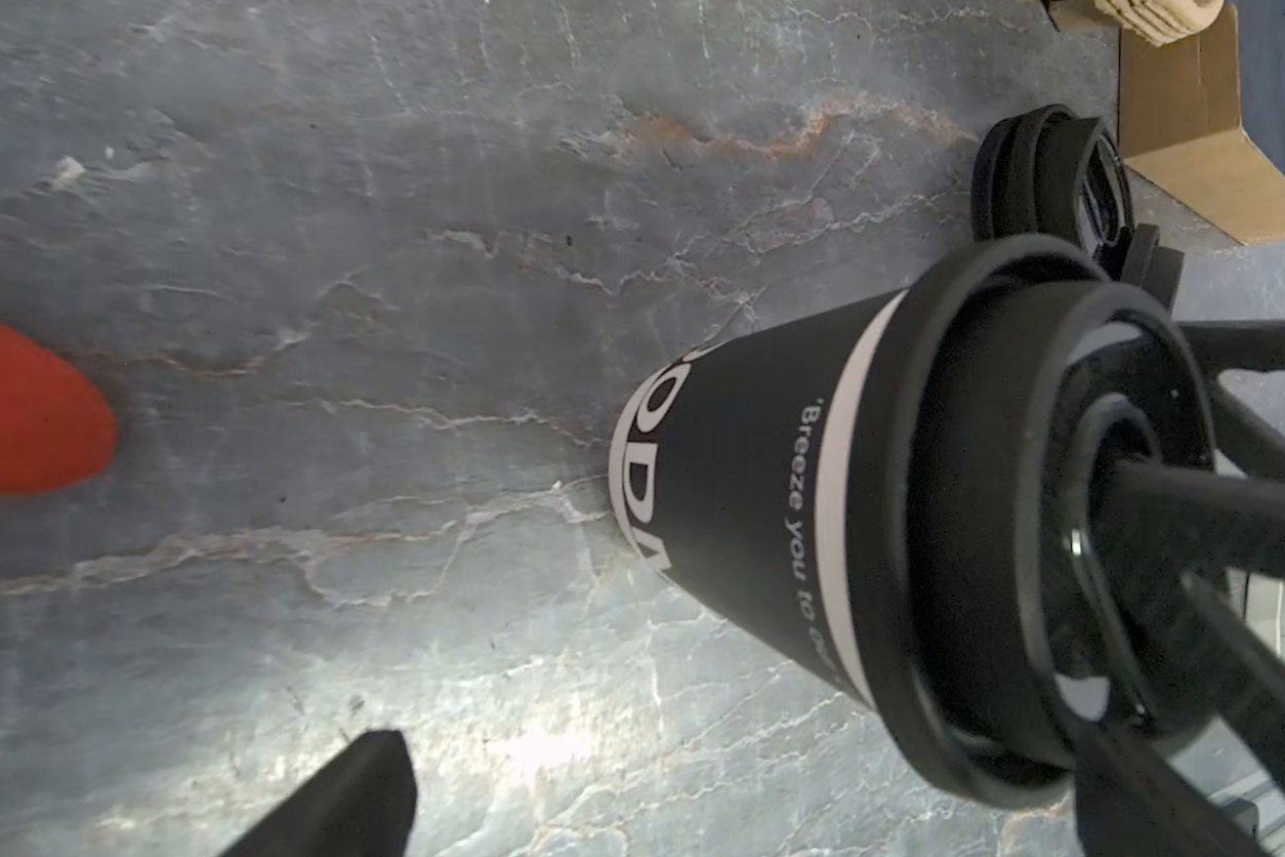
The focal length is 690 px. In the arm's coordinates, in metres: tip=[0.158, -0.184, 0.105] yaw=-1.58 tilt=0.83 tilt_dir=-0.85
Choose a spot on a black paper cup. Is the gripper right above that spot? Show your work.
Black paper cup: pixel (742, 507)
Spot straight below the gripper: (481, 615)
Error right in the picture ~ 0.015 m
Error up in the picture ~ 0.031 m
Picture right, in the arm's axes = (cos(yaw), sin(yaw)) = (cos(-1.58), sin(-1.58)) = (-0.009, -1.000)
Picture up, in the arm's axes = (-sin(yaw), cos(yaw)) = (1.000, -0.009)
Move = error right * picture right + error up * picture up = 0.015 * (-0.009, -1.000) + 0.031 * (1.000, -0.009) = (0.031, -0.015) m
Target = tip + move = (0.158, -0.184) + (0.031, -0.015) = (0.189, -0.199) m
Distance to move = sqrt(0.031**2 + (-0.015)**2) = 0.034 m
Lined up (within 0.02 m)? 0.034 >= 0.02, so no
